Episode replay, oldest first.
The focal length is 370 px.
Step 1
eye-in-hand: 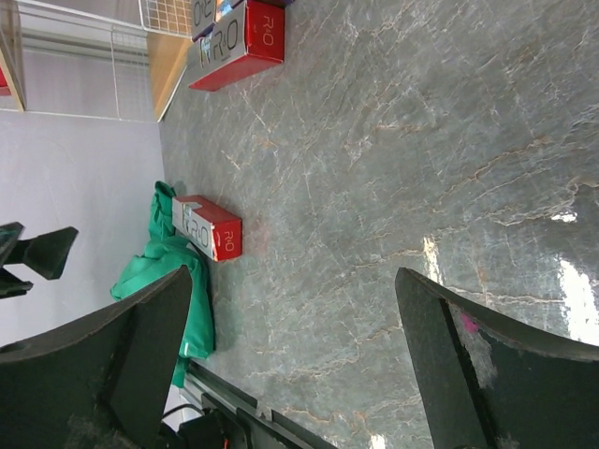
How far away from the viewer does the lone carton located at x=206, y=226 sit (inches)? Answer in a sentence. The camera sees the lone carton located at x=206, y=226 at a depth of 17.7 in.
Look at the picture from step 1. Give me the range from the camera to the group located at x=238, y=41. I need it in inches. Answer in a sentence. The depth of the group located at x=238, y=41 is 13.1 in.
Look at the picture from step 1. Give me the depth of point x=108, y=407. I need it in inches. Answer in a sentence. From the lens, point x=108, y=407 is about 3.3 in away.
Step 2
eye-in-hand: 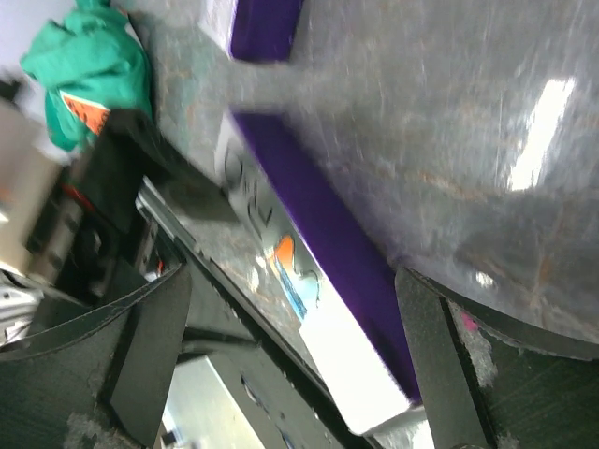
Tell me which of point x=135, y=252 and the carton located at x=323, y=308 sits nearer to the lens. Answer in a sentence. Of point x=135, y=252 and the carton located at x=323, y=308, nearest the camera position is the carton located at x=323, y=308.
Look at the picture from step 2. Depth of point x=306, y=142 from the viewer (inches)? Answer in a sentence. Along the camera's viewing axis, point x=306, y=142 is 8.9 in out.
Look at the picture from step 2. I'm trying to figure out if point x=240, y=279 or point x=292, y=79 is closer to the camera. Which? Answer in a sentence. Point x=240, y=279 and point x=292, y=79 differ in depth, and the closer of them is point x=292, y=79.
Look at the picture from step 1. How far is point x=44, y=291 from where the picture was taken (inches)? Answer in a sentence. From the lens, point x=44, y=291 is about 28.1 in away.
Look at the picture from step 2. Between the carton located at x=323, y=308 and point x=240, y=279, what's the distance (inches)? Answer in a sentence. The straight-line distance between the carton located at x=323, y=308 and point x=240, y=279 is 7.3 in.
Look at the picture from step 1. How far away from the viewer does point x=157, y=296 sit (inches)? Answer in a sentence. From the lens, point x=157, y=296 is about 4.5 in away.
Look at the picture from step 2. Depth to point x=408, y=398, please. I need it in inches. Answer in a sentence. Point x=408, y=398 sits 5.4 in from the camera.
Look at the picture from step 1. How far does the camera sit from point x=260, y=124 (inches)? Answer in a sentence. Along the camera's viewing axis, point x=260, y=124 is 15.7 in out.
